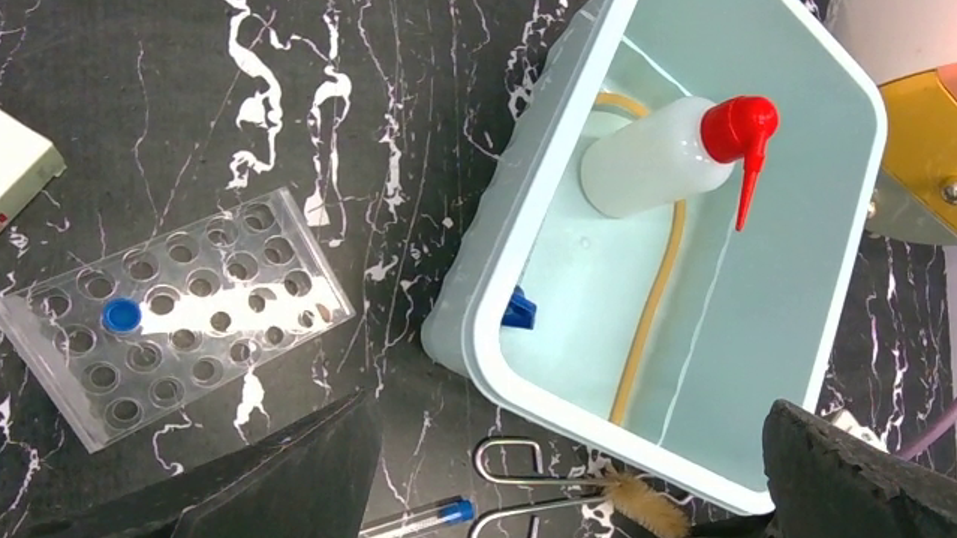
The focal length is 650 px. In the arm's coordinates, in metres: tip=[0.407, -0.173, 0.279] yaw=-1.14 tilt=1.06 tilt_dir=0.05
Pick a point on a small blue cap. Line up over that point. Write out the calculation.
Small blue cap: pixel (123, 315)
Spot straight below the gripper: (315, 383)
Gap right in the picture: about -0.089 m
Gap up in the picture: about 0.029 m
Picture right, in the arm's axes = (cos(yaw), sin(yaw)) = (cos(-1.14), sin(-1.14)) = (0.418, -0.909)
Picture up, in the arm's axes = (-sin(yaw), cos(yaw)) = (0.909, 0.418)
Move = gap right * picture right + gap up * picture up = -0.089 * (0.418, -0.909) + 0.029 * (0.909, 0.418) = (-0.011, 0.093) m
Target = tip + move = (0.407, -0.173) + (-0.011, 0.093) = (0.396, -0.080) m
Distance to move = sqrt((-0.011)^2 + 0.093^2) = 0.094 m
Lined up to begin with (within 0.02 m)? 0.094 >= 0.02, so no
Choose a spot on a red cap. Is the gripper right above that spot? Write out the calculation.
Red cap: pixel (740, 123)
Spot straight below the gripper: (315, 383)
Gap right in the picture: about 0.186 m
Gap up in the picture: about 0.142 m
Picture right, in the arm's axes = (cos(yaw), sin(yaw)) = (cos(-1.14), sin(-1.14)) = (0.418, -0.909)
Picture up, in the arm's axes = (-sin(yaw), cos(yaw)) = (0.909, 0.418)
Move = gap right * picture right + gap up * picture up = 0.186 * (0.418, -0.909) + 0.142 * (0.909, 0.418) = (0.207, -0.110) m
Target = tip + move = (0.407, -0.173) + (0.207, -0.110) = (0.614, -0.283) m
Distance to move = sqrt(0.207^2 + (-0.110)^2) = 0.234 m
Lined up (within 0.02 m)? 0.234 >= 0.02, so no
